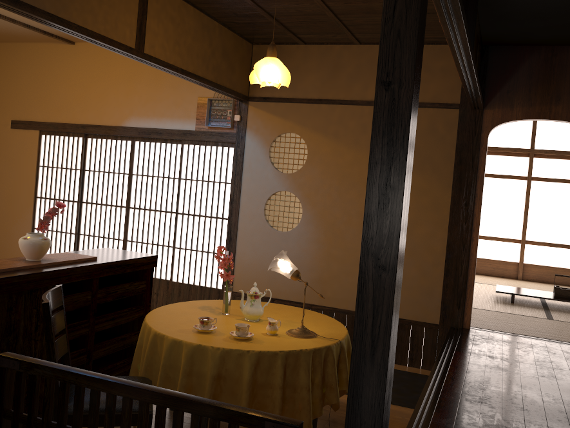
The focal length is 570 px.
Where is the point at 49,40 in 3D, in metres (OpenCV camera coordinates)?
(-2.78, -2.05, 6.78)

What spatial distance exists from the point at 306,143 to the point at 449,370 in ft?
8.90

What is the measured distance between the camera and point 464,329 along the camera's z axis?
17.0ft

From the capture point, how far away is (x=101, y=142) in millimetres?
6704

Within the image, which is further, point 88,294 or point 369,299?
point 88,294

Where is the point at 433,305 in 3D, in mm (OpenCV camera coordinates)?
(1383, 856, 5312)

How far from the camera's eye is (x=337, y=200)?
5.63m

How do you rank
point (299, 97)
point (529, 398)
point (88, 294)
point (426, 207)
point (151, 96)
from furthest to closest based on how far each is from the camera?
point (151, 96)
point (299, 97)
point (426, 207)
point (88, 294)
point (529, 398)

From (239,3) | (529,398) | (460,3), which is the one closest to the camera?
(460,3)

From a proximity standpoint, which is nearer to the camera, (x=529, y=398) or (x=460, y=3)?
(x=460, y=3)

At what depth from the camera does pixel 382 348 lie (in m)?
1.56

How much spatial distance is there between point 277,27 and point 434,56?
1484mm

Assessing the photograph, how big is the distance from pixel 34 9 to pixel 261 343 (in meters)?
2.30

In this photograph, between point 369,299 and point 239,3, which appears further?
point 239,3

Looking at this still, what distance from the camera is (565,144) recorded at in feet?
41.2

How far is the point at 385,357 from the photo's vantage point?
156 cm

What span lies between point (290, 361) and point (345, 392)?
95cm

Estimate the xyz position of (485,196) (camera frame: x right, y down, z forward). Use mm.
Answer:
(4619, -408, 13027)

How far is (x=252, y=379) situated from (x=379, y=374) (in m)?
1.65

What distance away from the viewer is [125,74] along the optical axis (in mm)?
6513

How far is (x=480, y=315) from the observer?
5.88 meters

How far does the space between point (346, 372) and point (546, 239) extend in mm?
10640

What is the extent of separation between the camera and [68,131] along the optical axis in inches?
268
